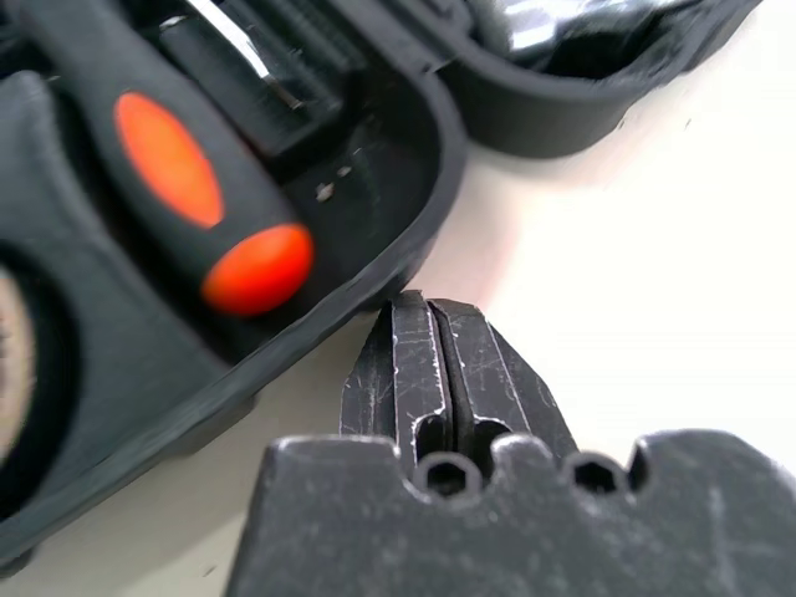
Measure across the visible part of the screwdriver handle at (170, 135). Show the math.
Real span ≈ 2.4 cm
Edges: (114, 177), (211, 105)
Apparent span = √((211 - 114)² + (177 - 105)²) = 121 px
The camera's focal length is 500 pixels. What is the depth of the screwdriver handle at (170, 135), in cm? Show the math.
Distance = focal length × real span / apparent span = 500 × 2.4 / 121 = 9.9 cm
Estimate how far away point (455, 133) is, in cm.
9.0
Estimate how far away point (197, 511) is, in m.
0.094
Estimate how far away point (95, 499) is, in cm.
7.2
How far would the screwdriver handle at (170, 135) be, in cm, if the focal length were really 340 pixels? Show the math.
Distance = focal length × real span / apparent span = 340 × 2.4 / 121 = 6.7 cm
